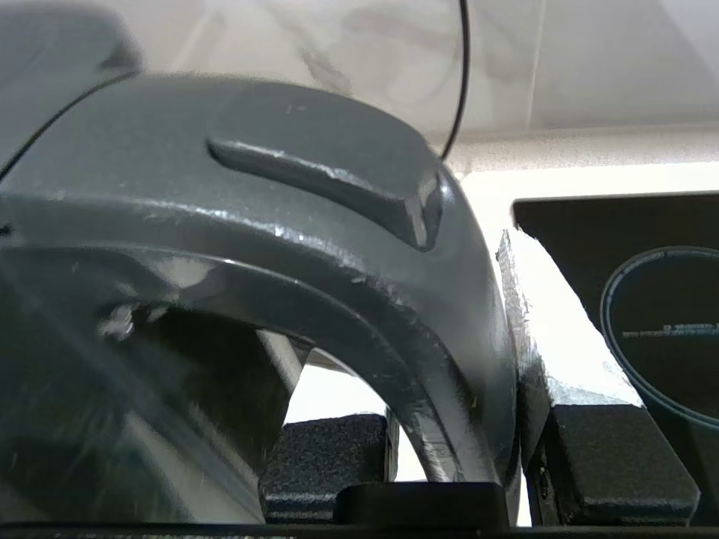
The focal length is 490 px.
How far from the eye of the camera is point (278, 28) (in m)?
0.498

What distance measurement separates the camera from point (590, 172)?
1.863 ft

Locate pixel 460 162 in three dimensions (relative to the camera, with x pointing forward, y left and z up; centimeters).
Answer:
(58.9, -12.3, 13.0)

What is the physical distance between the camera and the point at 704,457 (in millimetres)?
349

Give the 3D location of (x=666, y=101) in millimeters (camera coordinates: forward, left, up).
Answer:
(514, -341, 187)

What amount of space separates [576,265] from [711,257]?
0.455 feet

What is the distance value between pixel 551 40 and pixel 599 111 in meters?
0.107

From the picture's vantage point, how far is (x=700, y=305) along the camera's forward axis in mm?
435

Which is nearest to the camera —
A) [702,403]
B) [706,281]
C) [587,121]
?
[702,403]

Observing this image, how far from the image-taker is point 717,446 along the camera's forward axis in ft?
1.153

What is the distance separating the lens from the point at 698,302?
0.438 m

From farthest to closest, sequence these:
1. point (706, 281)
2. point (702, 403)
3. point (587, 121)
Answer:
point (587, 121), point (706, 281), point (702, 403)

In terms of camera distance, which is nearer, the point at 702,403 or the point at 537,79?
the point at 702,403

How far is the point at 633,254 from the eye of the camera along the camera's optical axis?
48.7cm

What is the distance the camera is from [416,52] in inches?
19.73

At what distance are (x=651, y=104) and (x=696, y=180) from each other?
11.0 centimetres

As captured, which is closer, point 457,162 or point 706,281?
point 706,281

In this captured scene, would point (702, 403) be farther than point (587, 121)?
No

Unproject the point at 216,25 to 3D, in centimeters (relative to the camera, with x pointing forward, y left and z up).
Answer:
(50.0, 14.0, 24.2)

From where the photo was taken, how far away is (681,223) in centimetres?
50.5

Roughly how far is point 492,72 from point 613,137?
6.77 inches

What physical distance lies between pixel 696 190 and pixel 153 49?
617 mm

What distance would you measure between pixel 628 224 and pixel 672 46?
185 millimetres
